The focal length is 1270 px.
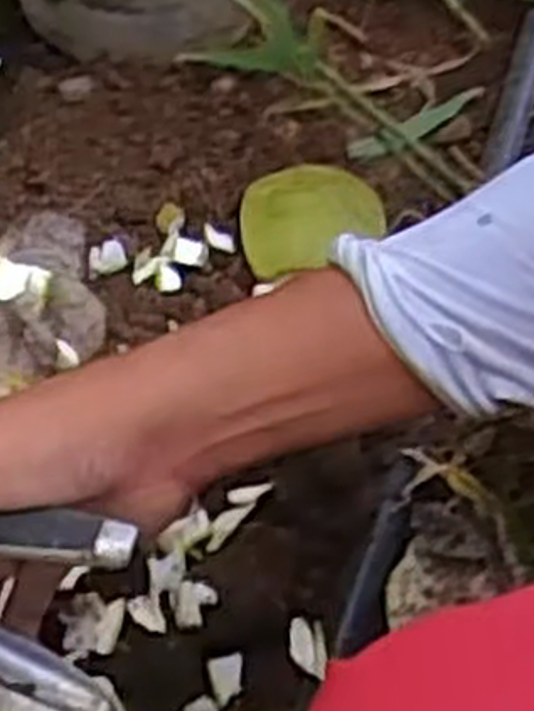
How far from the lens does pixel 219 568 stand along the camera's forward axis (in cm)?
57.5

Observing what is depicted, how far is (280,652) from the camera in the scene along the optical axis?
592mm

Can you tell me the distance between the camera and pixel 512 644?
0.243m

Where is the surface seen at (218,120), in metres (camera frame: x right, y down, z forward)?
(-0.029, -0.140, 0.746)

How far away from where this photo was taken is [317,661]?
23.17 inches

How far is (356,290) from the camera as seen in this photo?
0.415 m

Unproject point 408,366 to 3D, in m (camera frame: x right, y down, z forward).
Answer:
(0.045, 0.003, 0.413)

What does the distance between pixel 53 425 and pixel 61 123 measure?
1.163 feet

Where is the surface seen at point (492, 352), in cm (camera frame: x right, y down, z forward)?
(7.0, -0.2, 40.4)

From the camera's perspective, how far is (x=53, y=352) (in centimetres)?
56.6

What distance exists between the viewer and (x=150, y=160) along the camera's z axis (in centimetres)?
70.8

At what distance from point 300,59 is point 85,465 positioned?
1.108 ft

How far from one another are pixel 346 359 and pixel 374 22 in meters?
0.460

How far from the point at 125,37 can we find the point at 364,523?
0.311 meters

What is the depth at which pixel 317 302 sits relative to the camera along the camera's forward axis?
0.418m

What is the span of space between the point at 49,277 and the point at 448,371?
0.787 ft

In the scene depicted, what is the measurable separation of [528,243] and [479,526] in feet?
0.869

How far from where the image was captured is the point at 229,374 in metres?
0.412
